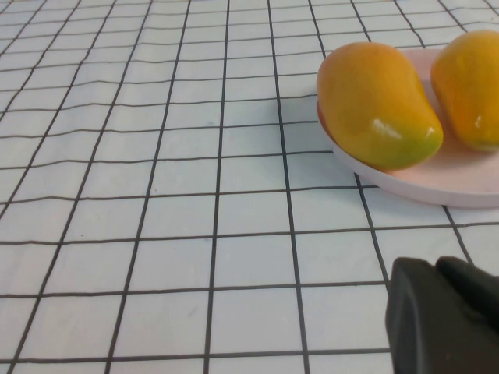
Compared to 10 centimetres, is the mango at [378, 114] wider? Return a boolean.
false
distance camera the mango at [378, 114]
28.8 centimetres
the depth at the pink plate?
31.6 centimetres
